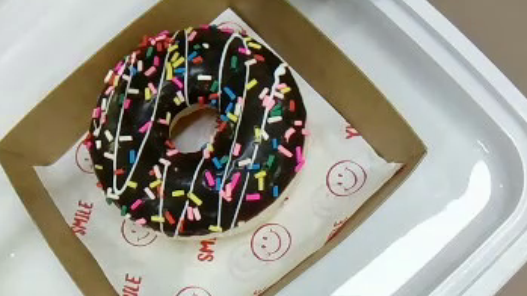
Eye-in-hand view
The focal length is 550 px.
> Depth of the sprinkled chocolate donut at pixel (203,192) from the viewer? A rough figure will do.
0.21 metres
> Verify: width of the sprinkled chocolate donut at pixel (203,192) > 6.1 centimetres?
yes
